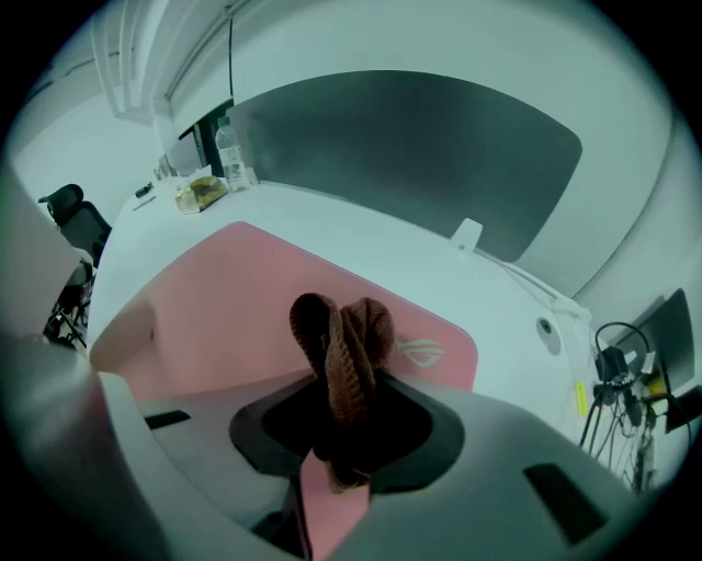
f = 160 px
Query: what is distance of the point at (461, 159) to the camera
Round it.
Result: 18 cm.
Query: need distance the point at (400, 292) to the point at (256, 217)
Round it.
Result: 31 cm.
Query: Is the point at (304, 207) set back farther from the camera than the point at (363, 129)?
Result: Yep.
